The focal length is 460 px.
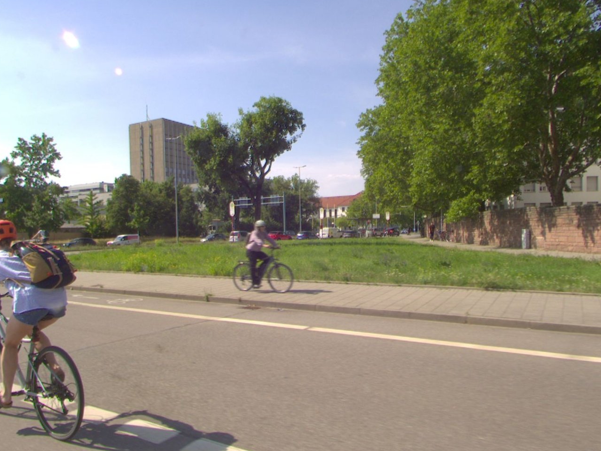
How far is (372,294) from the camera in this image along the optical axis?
1060cm

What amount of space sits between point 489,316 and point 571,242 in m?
18.6

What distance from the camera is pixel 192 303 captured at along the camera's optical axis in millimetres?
10665

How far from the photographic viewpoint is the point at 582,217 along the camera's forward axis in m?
22.7

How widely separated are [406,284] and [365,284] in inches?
42.3

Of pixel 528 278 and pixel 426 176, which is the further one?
pixel 426 176

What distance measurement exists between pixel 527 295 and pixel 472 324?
9.06 feet

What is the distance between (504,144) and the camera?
22777 millimetres

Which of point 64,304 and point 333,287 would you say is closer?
point 64,304

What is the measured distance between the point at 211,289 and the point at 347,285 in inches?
143

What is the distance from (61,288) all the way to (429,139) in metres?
27.4

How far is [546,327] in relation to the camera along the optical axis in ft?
24.6

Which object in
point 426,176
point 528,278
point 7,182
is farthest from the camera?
point 7,182

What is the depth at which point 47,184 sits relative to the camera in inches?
2451

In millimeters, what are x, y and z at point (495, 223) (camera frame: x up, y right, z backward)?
(103, 13242, -31734)

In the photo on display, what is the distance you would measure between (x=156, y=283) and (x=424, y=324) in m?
8.59

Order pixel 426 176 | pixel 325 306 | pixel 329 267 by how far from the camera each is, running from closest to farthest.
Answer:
pixel 325 306 < pixel 329 267 < pixel 426 176

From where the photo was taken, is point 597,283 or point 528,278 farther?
point 528,278

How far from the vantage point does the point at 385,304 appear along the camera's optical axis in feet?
31.1

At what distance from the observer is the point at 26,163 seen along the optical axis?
2520 inches

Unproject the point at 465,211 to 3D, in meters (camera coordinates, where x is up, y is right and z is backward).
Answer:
(0.96, 12.17, -34.39)

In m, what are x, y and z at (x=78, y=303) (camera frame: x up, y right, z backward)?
(-0.58, -1.71, -3.48)

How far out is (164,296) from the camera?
38.8ft
